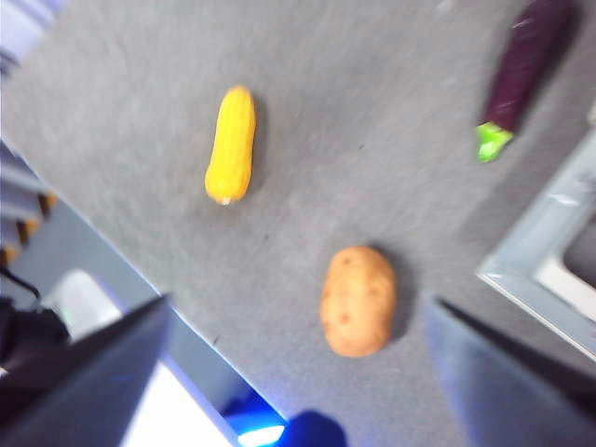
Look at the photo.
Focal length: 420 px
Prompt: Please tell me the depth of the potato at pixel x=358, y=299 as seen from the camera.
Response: The potato at pixel x=358, y=299 has a depth from the camera of 33.8cm.

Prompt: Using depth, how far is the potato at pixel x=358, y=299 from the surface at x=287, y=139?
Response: The distance from the potato at pixel x=358, y=299 to the surface at x=287, y=139 is 20.9cm.

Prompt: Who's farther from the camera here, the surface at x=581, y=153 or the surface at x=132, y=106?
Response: From the camera's viewpoint, the farther of the surface at x=581, y=153 and the surface at x=132, y=106 is the surface at x=132, y=106.

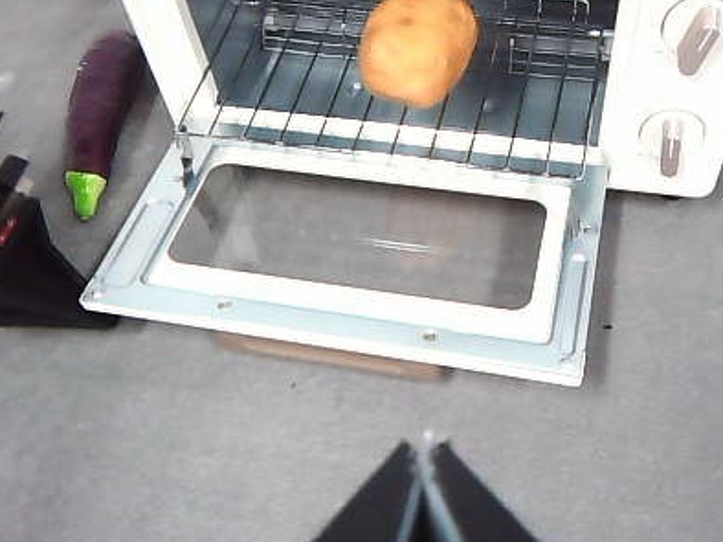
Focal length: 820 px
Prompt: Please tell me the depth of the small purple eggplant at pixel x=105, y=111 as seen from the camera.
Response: The small purple eggplant at pixel x=105, y=111 has a depth from the camera of 62.2cm.

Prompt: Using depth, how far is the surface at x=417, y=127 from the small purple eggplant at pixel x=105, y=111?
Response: The distance from the surface at x=417, y=127 to the small purple eggplant at pixel x=105, y=111 is 23.6cm.

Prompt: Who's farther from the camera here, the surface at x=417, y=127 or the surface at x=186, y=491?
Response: From the camera's viewpoint, the farther of the surface at x=417, y=127 and the surface at x=186, y=491 is the surface at x=417, y=127.

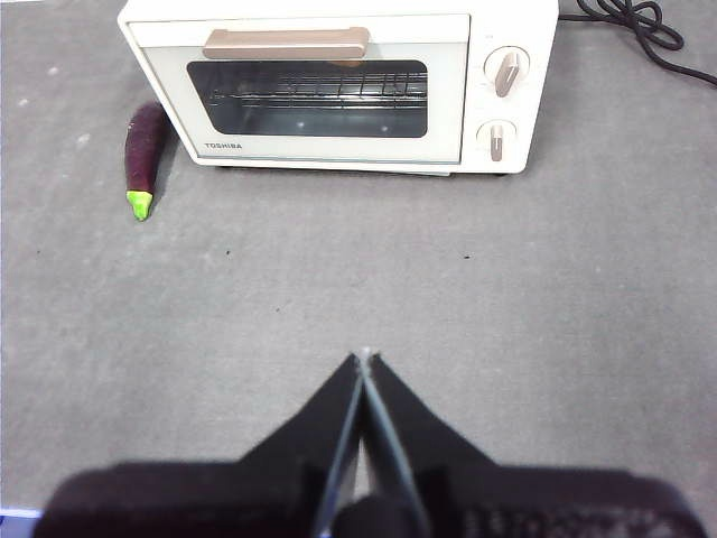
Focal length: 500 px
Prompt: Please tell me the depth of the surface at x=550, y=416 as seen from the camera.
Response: The surface at x=550, y=416 has a depth from the camera of 41.2cm.

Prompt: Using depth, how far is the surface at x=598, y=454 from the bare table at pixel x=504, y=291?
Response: The distance from the surface at x=598, y=454 to the bare table at pixel x=504, y=291 is 15.6cm.

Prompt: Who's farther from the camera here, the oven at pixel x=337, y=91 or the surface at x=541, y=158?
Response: From the camera's viewpoint, the farther of the oven at pixel x=337, y=91 and the surface at x=541, y=158 is the surface at x=541, y=158.

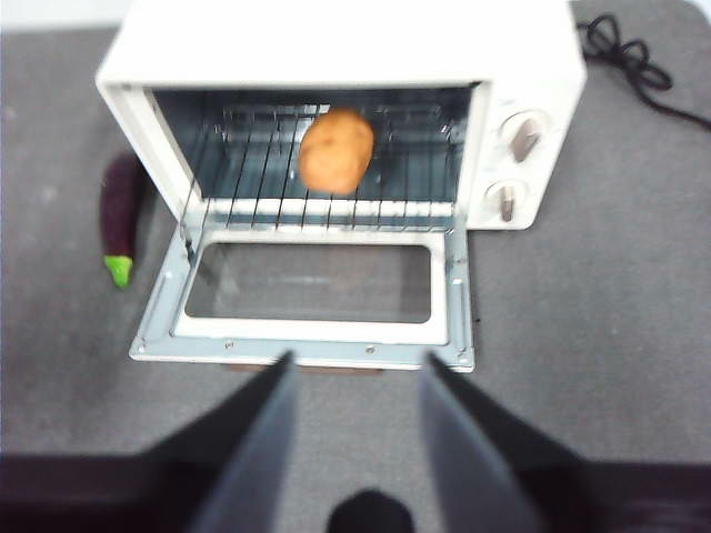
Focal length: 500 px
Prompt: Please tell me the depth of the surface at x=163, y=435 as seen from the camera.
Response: The surface at x=163, y=435 has a depth from the camera of 43.2cm.

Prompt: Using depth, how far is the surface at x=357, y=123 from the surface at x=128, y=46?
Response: The distance from the surface at x=357, y=123 to the surface at x=128, y=46 is 19.1cm.

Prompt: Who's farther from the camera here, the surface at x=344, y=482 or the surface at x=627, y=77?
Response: From the camera's viewpoint, the farther of the surface at x=344, y=482 and the surface at x=627, y=77 is the surface at x=627, y=77.

